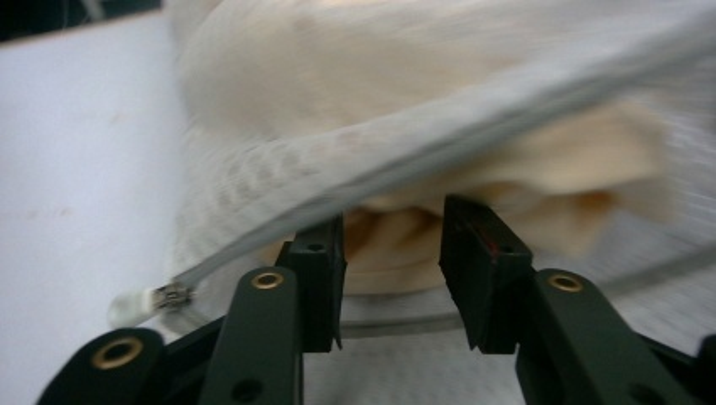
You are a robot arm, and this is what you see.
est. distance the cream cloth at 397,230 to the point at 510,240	51 mm.
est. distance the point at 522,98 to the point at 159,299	132 mm.
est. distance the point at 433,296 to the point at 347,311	35 mm.
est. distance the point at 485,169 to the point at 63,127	241 mm.
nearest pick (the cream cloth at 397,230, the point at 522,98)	The point at 522,98.
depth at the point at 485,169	87 mm.
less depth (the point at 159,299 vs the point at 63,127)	The point at 159,299.
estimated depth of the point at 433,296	149 mm.
